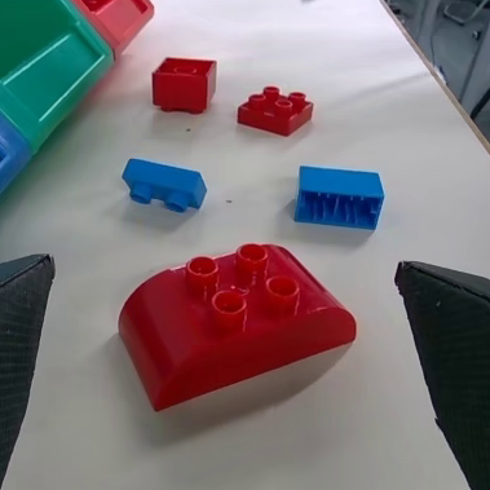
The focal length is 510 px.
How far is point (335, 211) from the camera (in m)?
0.20
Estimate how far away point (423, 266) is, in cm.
9.9
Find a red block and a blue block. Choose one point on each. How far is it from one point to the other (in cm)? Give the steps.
Red block: pixel (210, 325), depth ≈ 13.6 cm
Blue block: pixel (336, 197), depth ≈ 20.1 cm
Offset in the image plane ≈ 6.6 cm
Depth offset = 20.1 − 13.6 = 6.5 cm
Total distance = √(offset in the image plane² + depth offset²) = √(6.6² + 6.5²) = 9.3 cm
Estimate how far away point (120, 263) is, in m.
0.19
